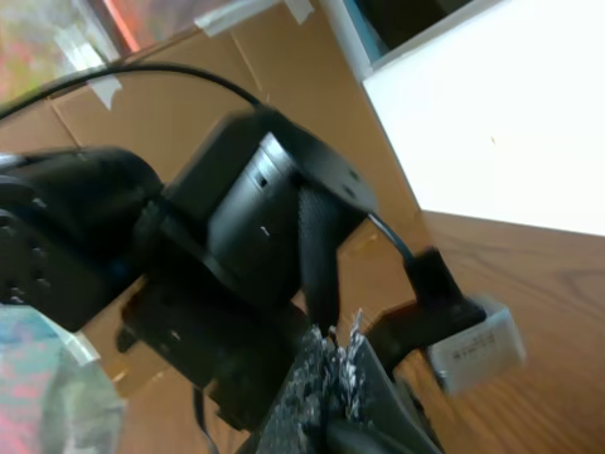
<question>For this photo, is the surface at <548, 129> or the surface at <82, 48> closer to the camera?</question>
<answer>surface at <548, 129></answer>
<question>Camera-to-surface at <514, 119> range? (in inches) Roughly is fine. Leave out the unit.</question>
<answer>24</answer>
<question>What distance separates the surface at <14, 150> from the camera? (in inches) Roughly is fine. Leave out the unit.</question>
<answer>32</answer>
